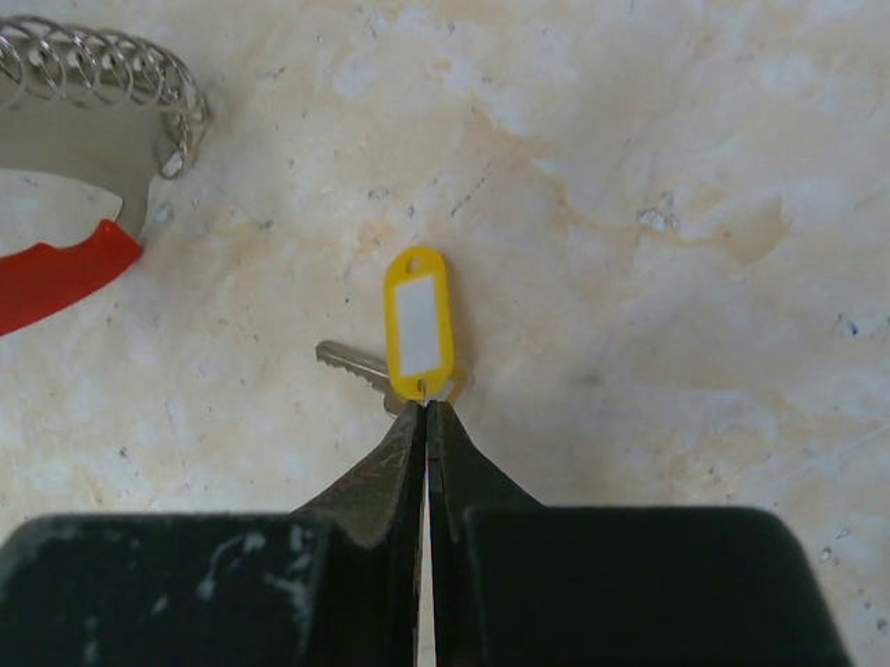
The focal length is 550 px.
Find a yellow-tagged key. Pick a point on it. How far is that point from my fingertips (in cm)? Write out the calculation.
Where the fingertips would meet: pixel (431, 412), depth ≈ 14.9 cm
Yellow-tagged key: pixel (424, 374), depth ≈ 16.2 cm
Forward = object depth - fingertip depth = 16.2 - 14.9 = 1.3 cm
Right of the fingertips ≈ -0.2 cm
Down from the fingertips ≈ -0.9 cm
Straight-line distance = √(forward² + right² + down²) = √(1.3² + (-0.2)² + (-0.9)²) = 1.6 cm
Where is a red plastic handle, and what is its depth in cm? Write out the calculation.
Pixel: (45, 278)
Opposite edges: (53, 248), (75, 301)
Size in pixels = √((75 - 53)² + (301 - 248)²) = 57 px
Physical size ≈ 1.9 cm
Depth = focal length × physical size / size in pixels = 550 × 1.9 / 57 = 18.3 cm
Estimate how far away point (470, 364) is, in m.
0.169
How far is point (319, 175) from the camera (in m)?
0.185
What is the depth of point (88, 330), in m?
0.208
